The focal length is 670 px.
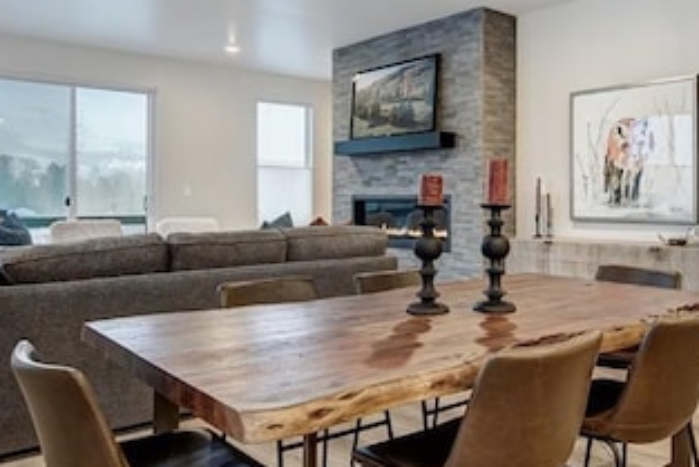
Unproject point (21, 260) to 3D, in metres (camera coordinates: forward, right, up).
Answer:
(2.90, -1.34, -0.10)

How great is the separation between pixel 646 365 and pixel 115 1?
512cm

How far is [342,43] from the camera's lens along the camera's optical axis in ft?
22.4

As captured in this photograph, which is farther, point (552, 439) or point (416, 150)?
point (416, 150)

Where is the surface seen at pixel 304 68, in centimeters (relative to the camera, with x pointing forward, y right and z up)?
(822, -53, 205)

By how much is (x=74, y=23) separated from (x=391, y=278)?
4.85 meters

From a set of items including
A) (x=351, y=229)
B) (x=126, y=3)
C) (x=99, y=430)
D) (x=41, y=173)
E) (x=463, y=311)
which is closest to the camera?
(x=99, y=430)

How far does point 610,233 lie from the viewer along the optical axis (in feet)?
16.1

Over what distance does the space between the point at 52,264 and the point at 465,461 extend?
2171 mm

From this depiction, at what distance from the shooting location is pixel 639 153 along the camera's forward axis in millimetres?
4672

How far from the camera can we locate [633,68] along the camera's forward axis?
4.71 m

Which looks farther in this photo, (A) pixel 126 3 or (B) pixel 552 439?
(A) pixel 126 3

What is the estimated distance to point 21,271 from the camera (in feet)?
9.51

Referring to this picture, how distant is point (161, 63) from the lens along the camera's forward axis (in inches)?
305

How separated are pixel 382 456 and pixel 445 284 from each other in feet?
3.70

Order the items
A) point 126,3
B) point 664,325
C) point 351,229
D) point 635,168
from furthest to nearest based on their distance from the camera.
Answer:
point 126,3 → point 635,168 → point 351,229 → point 664,325

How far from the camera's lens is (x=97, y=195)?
7.48 meters

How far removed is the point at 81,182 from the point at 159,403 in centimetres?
590

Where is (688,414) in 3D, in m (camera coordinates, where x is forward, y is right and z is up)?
(1.89, 0.99, -0.52)

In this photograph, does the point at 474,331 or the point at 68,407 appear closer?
the point at 68,407

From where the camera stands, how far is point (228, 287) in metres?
2.48

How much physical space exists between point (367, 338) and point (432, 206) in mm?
530

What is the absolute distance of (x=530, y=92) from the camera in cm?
549
